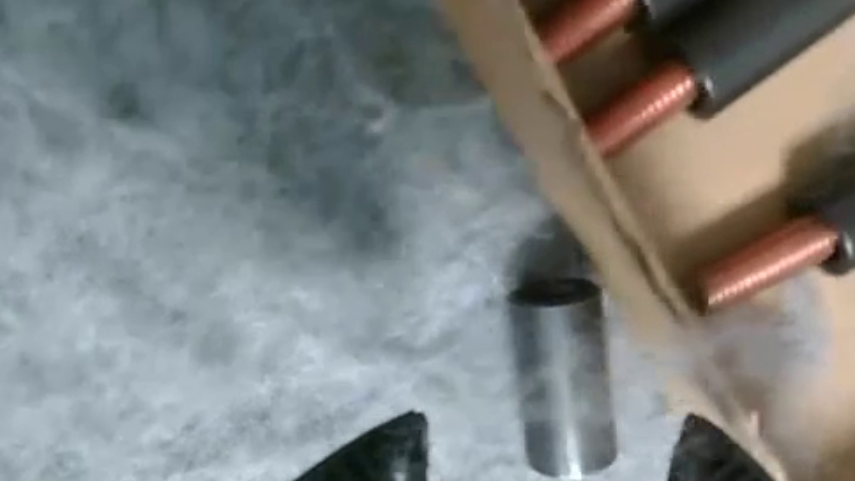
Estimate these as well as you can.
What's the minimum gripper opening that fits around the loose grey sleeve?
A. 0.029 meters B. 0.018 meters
B.
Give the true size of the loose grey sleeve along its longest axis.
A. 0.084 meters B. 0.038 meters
B.
